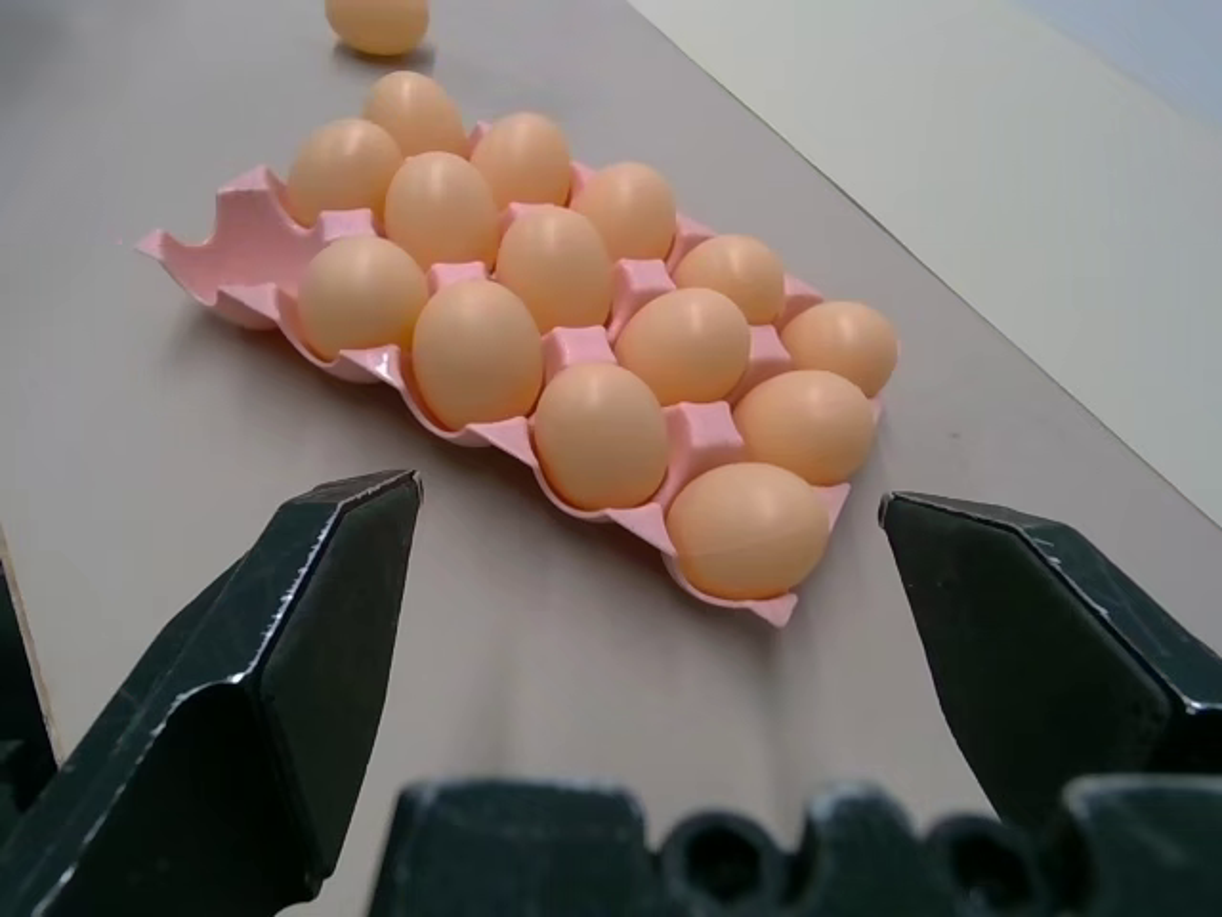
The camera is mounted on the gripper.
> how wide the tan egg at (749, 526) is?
~4.6 centimetres
